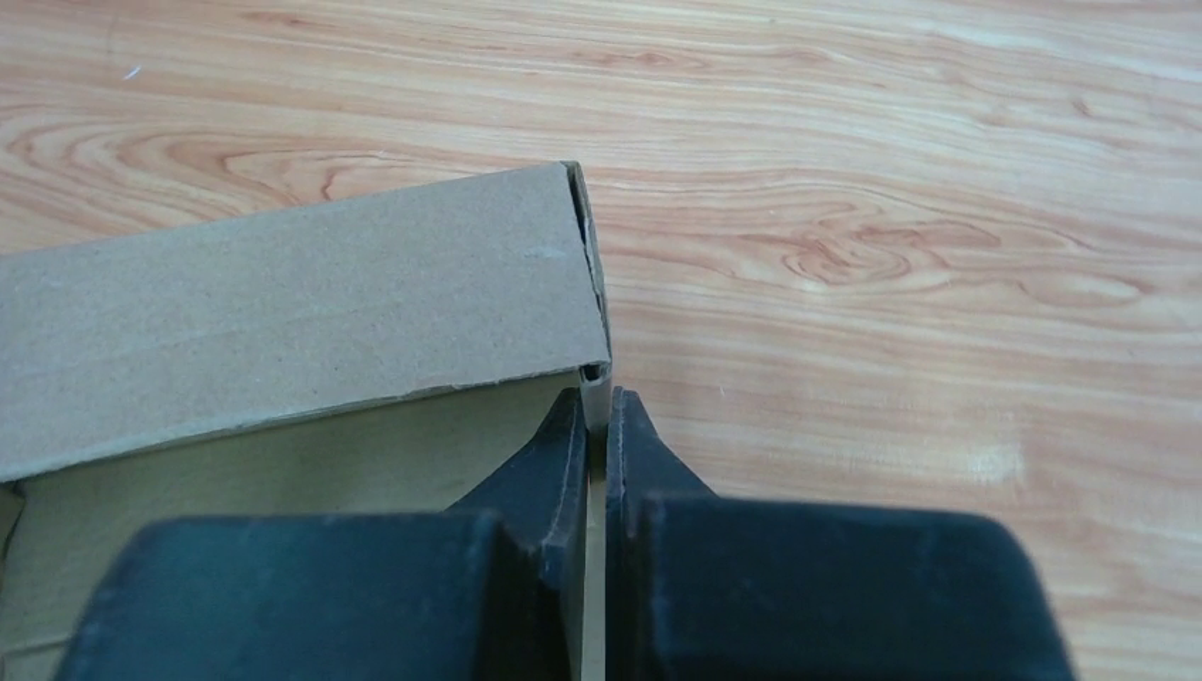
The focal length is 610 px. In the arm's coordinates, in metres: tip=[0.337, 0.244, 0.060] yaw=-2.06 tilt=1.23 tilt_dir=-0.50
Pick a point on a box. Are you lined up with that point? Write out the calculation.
Box: pixel (302, 361)
Going straight down, the gripper lands at: (570, 410)
Error right in the picture ≈ -0.045 m
Error up in the picture ≈ -0.002 m
Picture right, in the arm's axes = (cos(yaw), sin(yaw)) = (cos(-2.06), sin(-2.06)) = (-0.470, -0.883)
Picture up, in the arm's axes = (-sin(yaw), cos(yaw)) = (0.883, -0.470)
Move = error right × picture right + error up × picture up = -0.045 × (-0.470, -0.883) + (-0.002) × (0.883, -0.470) = (0.019, 0.041) m
Goal = tip + move = (0.337, 0.244) + (0.019, 0.041) = (0.356, 0.285) m
Length of the move = √(0.019² + 0.041²) = 0.045 m
Lined up (within 0.02 m)? 0.045 ≥ 0.02, so no
